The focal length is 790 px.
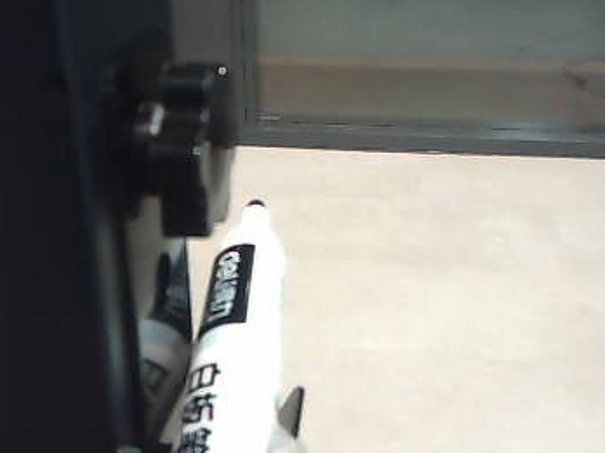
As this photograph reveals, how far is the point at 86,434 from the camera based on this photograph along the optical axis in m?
0.11

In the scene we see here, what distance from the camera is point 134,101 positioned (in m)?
0.10

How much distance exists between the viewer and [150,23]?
0.10m

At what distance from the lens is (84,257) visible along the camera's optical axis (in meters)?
0.09

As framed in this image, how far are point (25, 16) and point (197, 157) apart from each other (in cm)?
2.6

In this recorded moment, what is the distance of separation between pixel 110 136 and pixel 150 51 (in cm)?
1.7

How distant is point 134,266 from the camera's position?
0.339 feet

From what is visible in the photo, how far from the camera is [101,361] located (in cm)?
10.2

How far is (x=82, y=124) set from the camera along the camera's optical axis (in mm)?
86

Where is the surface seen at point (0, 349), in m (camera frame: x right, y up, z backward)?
(-0.038, -0.016, -0.101)

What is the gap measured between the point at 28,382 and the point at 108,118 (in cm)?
3.8

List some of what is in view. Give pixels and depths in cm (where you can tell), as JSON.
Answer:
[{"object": "pen", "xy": [230, 342]}, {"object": "black knob", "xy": [169, 132], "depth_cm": 9.5}]

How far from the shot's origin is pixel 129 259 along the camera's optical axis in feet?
0.33

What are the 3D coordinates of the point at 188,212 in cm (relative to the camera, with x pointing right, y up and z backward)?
(-1.5, 0.2, -10.1)

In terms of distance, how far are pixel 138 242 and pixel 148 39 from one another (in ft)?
0.09
